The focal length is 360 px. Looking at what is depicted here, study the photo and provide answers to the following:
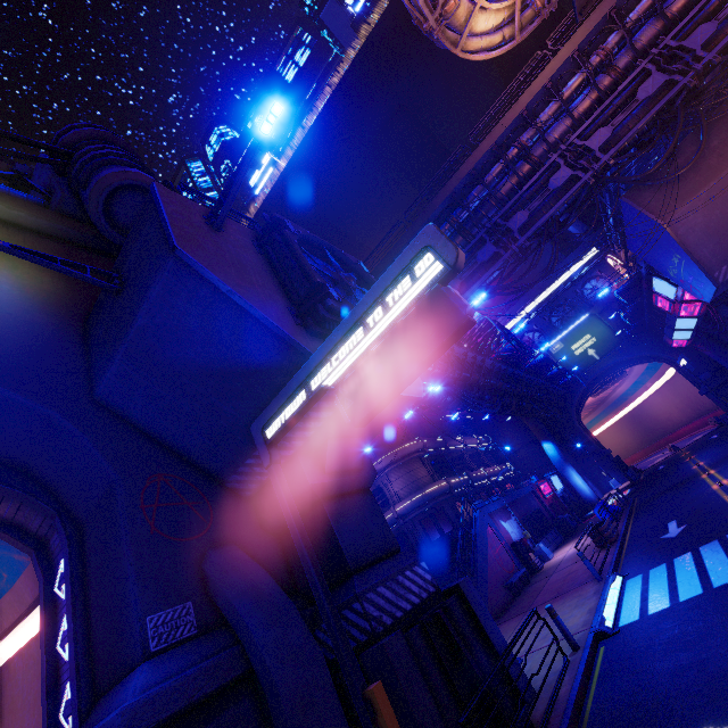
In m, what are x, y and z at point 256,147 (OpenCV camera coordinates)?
(-2.55, -5.15, 8.65)

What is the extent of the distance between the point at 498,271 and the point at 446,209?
480 centimetres

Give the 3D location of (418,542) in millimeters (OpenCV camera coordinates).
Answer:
(4847, 15971, 32656)

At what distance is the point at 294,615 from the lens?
7582 millimetres

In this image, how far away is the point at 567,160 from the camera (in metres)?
19.2

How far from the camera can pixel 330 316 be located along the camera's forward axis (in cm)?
834

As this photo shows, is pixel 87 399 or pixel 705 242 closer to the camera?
pixel 87 399

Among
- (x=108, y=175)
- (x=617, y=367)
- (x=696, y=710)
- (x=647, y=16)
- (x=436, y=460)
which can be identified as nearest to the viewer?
(x=696, y=710)

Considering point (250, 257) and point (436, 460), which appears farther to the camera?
point (436, 460)

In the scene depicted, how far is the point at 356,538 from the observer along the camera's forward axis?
30.7 ft

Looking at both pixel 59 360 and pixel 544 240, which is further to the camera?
pixel 544 240

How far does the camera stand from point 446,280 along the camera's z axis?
17.9 feet

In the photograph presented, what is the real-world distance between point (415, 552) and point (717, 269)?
29147 mm

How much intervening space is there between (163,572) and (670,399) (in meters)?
71.4

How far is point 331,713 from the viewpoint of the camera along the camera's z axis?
656 centimetres

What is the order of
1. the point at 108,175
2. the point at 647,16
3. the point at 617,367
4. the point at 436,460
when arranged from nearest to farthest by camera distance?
the point at 108,175 < the point at 647,16 < the point at 436,460 < the point at 617,367

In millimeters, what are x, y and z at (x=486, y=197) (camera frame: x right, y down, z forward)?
(7060, -9621, 21016)

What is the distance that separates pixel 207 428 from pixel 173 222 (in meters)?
5.03

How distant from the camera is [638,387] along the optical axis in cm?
6075

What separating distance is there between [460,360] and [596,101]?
49.1 ft

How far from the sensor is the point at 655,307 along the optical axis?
34.2 metres

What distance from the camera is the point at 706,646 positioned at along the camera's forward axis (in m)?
6.93

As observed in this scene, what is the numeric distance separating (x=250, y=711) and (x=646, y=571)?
43.0 ft
